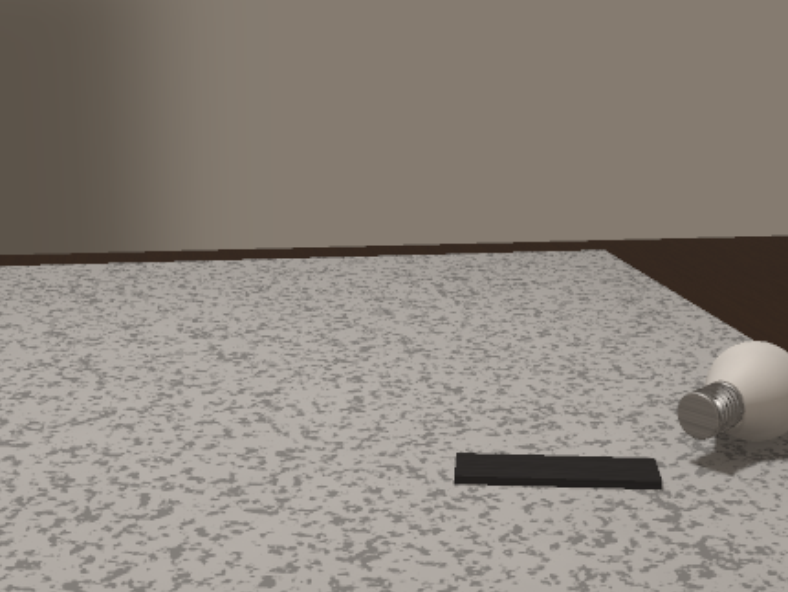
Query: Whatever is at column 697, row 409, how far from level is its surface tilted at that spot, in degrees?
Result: 90
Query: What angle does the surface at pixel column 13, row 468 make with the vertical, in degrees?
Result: 90
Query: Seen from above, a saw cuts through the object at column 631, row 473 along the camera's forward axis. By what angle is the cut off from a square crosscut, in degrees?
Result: 5
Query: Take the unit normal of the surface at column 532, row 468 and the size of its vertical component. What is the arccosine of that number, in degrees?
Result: 1
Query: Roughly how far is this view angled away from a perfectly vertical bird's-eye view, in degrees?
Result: 76
